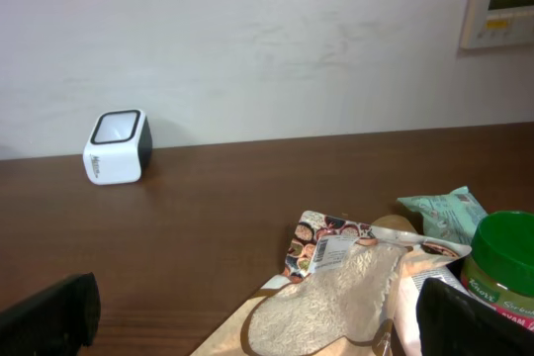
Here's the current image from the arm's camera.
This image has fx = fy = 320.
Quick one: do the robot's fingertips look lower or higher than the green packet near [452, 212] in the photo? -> lower
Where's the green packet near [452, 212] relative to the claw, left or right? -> right
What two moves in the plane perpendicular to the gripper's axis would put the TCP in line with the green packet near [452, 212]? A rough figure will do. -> right by 8 inches, down by 4 inches
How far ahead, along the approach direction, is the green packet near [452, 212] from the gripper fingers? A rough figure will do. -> around 8 inches
